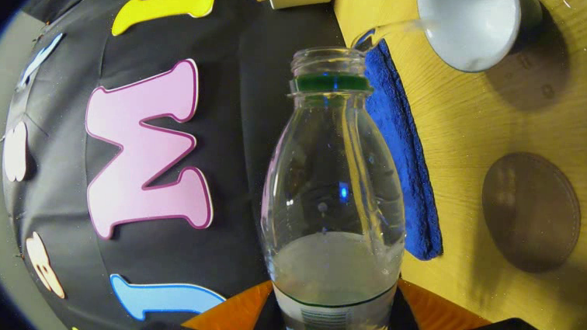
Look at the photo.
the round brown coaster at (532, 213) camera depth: 0.101 meters
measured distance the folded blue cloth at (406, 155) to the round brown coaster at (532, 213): 0.174 meters
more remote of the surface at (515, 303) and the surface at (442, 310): the surface at (515, 303)
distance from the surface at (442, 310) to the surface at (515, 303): 0.118 meters
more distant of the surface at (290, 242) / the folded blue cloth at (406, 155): the folded blue cloth at (406, 155)
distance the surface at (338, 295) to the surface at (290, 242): 0.030 meters
